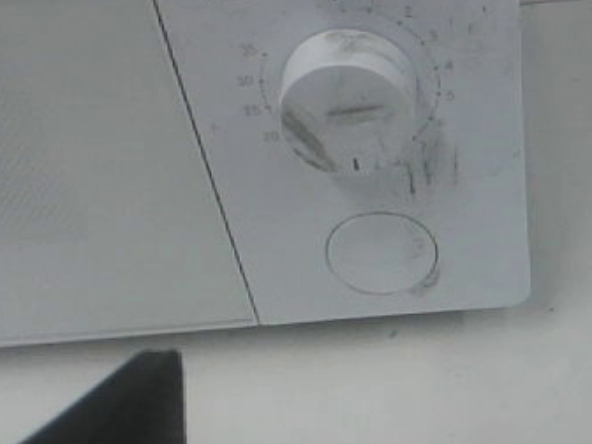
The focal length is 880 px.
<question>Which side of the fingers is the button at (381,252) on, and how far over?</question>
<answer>left by 1.1cm</answer>
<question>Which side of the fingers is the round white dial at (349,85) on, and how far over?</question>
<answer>left by 1.7cm</answer>
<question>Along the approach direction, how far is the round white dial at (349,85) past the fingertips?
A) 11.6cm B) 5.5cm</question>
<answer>A) 11.6cm</answer>
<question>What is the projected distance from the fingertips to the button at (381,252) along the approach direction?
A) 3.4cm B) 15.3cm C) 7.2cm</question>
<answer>B) 15.3cm</answer>
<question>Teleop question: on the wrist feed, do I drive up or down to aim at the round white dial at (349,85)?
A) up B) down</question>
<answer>A) up</answer>
